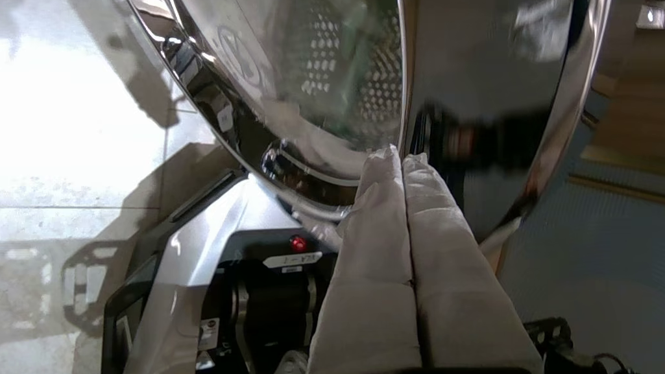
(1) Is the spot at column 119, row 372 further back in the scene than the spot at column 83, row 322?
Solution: No.
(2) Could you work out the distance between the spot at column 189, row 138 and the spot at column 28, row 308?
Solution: The 3D distance between the spot at column 189, row 138 and the spot at column 28, row 308 comes to 42.5 centimetres.
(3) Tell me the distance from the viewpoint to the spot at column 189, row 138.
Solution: The spot at column 189, row 138 is at a depth of 88.5 centimetres.
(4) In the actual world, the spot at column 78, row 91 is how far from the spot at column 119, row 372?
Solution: The segment joining the spot at column 78, row 91 and the spot at column 119, row 372 has a length of 49.6 centimetres.
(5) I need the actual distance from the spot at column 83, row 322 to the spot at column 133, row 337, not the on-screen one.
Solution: Measured in 3D, the distance from the spot at column 83, row 322 to the spot at column 133, row 337 is 20.6 centimetres.
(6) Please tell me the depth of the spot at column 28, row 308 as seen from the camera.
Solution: The distance from the camera to the spot at column 28, row 308 is 80.6 centimetres.
